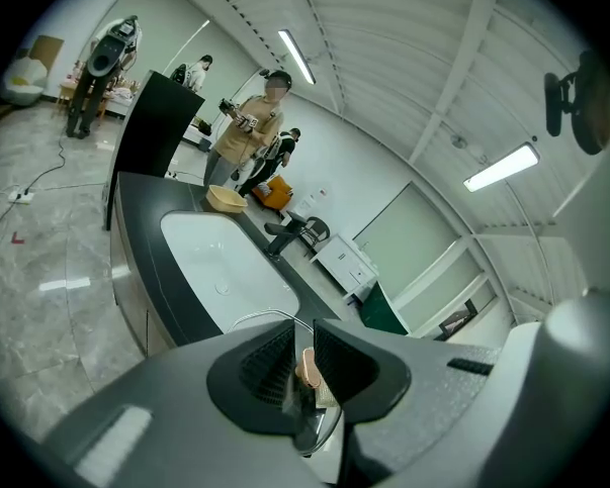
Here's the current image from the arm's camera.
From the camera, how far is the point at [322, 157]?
That's 3253 mm.
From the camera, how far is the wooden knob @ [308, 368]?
That's 228 mm.
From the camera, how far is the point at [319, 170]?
That's 3302 mm.
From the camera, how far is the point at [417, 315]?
That's 2806 mm.
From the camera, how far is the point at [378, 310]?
That's 2450 mm.
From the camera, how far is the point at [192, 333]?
That's 202 mm.
